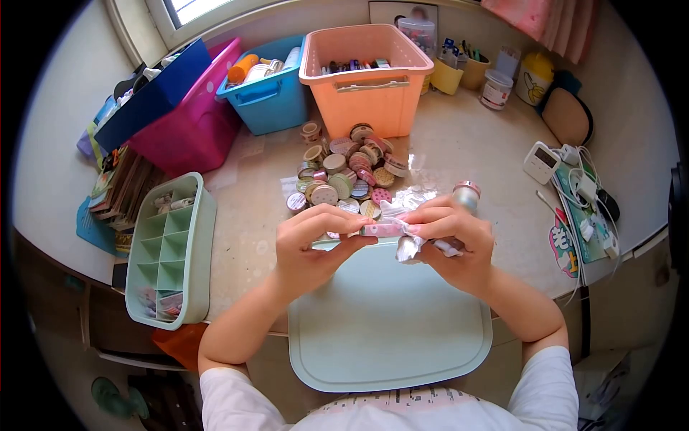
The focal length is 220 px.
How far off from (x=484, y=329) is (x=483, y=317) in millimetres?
20

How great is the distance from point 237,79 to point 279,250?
0.41m

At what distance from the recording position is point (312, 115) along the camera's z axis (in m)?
0.47

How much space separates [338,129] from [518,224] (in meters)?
0.40

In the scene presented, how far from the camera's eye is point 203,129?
0.36 metres

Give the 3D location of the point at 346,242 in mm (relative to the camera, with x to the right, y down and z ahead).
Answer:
(-4, 25, 222)

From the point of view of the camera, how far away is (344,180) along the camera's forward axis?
347mm

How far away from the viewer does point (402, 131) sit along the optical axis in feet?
1.36

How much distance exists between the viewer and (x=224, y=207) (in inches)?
15.92

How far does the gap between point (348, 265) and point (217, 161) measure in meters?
0.39

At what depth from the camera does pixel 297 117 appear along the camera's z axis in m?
0.45

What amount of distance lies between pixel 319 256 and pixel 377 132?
0.29m

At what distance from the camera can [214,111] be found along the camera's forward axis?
0.38 m

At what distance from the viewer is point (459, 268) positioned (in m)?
0.20

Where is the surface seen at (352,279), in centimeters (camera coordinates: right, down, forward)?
(0.2, 8.9, 31.0)

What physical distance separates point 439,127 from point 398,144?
11.5 centimetres

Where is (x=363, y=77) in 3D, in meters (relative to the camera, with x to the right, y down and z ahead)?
(0.020, -0.209, 0.281)

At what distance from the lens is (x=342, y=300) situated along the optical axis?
0.30m
